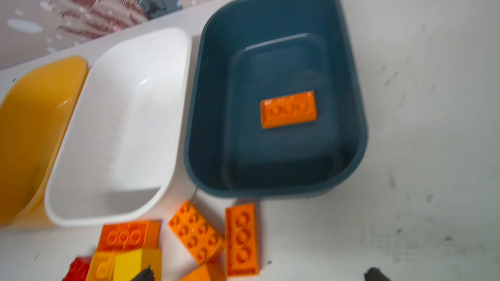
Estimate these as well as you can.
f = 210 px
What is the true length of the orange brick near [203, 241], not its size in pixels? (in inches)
Maybe 2.6 in.

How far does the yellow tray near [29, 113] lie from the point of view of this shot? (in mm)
About 355 mm.

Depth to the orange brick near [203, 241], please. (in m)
Depth: 0.216 m.

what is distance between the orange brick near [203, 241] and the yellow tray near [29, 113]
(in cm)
About 38.8 cm, straight-line.

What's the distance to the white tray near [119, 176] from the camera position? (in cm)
29.7 cm.

